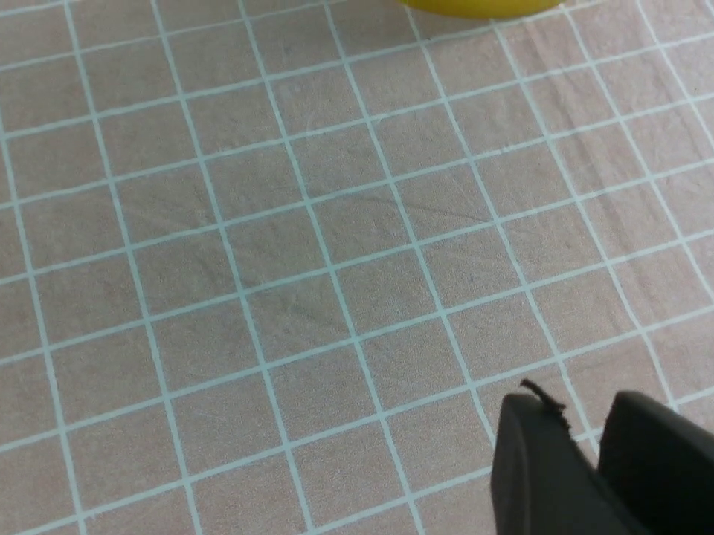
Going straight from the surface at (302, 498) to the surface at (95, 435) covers 100 mm.
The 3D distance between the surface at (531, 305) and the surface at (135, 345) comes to 205 mm.
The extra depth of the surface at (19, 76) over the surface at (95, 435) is 58 mm.
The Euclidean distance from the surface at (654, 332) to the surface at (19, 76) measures 370 mm.
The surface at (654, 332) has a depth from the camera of 368 mm.
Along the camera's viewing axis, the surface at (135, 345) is 322 mm out.
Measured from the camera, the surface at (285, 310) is 340 mm away.
